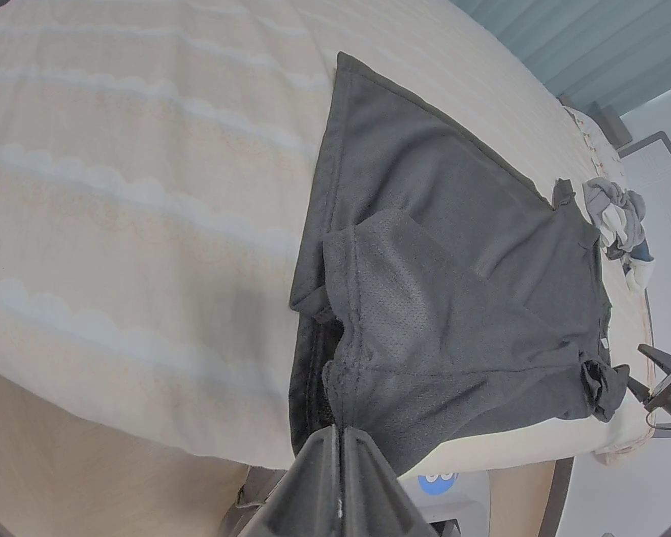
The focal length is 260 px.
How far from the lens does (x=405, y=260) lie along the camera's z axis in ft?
0.493

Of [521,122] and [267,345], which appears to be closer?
[267,345]

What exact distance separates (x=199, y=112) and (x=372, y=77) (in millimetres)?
174

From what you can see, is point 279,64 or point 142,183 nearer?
point 142,183

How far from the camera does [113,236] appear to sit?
0.378 ft

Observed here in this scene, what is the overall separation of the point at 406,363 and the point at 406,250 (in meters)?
0.067

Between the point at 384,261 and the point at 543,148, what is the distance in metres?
0.595

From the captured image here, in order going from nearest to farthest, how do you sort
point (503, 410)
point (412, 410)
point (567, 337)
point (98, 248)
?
1. point (98, 248)
2. point (412, 410)
3. point (503, 410)
4. point (567, 337)

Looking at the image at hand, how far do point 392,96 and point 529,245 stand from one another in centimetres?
22.5

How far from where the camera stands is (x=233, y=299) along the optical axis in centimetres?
13.3

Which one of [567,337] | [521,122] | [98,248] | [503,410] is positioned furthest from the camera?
[521,122]

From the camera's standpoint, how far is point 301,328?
14.3 cm

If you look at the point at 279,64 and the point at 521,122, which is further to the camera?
the point at 521,122

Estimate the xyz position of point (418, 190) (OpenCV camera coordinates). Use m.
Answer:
(0.068, -0.066, 0.212)

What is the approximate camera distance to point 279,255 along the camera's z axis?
0.152m

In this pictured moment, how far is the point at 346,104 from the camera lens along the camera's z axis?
206 millimetres

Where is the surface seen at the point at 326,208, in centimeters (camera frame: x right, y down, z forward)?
(-0.6, -3.9, 16.9)

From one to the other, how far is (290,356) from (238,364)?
2.8cm

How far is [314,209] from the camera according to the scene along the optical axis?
0.551 feet

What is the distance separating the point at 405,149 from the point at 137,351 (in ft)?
0.793

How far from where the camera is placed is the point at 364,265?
145 millimetres

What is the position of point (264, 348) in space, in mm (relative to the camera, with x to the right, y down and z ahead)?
(-37, 42, 132)

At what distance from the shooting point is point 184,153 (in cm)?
14.5
